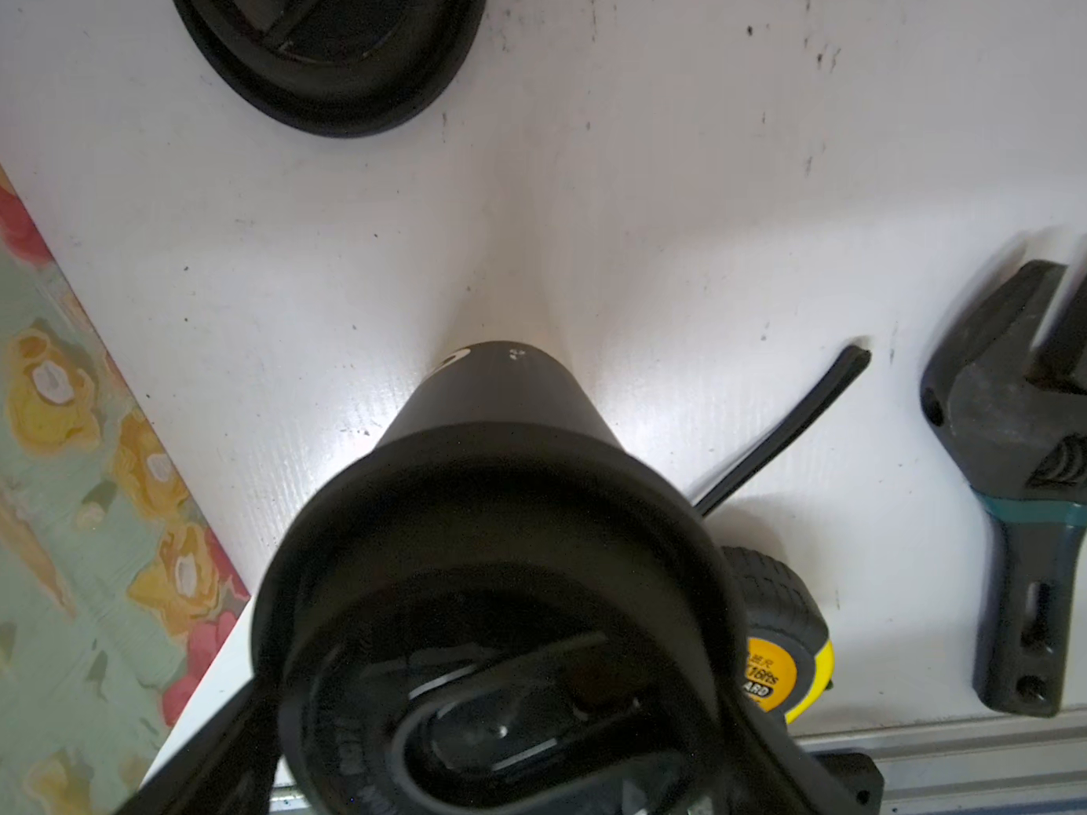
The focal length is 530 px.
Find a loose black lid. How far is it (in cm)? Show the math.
Location: (321, 28)
Edges: (195, 42), (472, 42)
Apparent size = 472 − 195 = 277 px
Actual size ≈ 7.5 cm
Depth = focal length × actual size ÷ apparent size = 530 × 7.5 ÷ 277 = 14.4 cm
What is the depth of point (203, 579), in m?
0.204
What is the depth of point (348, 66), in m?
0.143
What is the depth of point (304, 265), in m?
0.176
